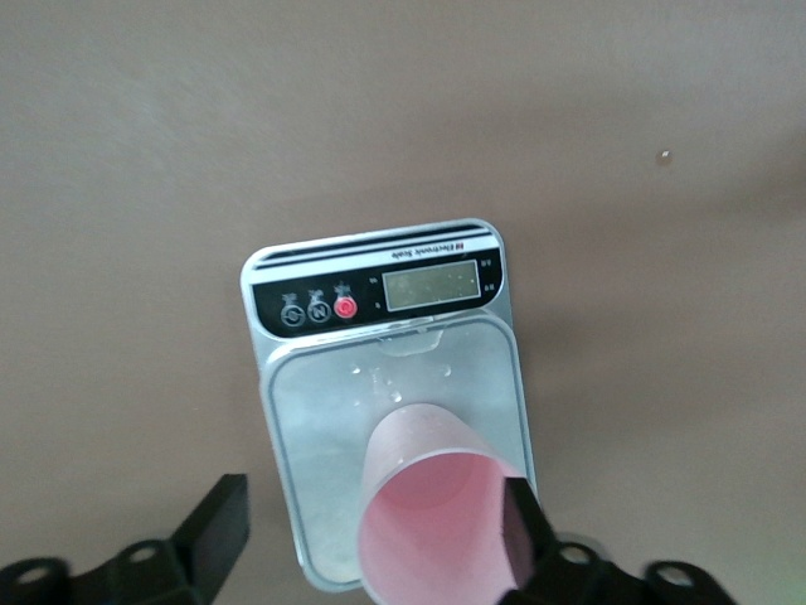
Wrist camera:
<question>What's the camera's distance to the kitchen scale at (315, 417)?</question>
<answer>Approx. 26.6 cm</answer>
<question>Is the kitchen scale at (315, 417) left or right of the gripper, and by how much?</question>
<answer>Left: 4.0 cm</answer>
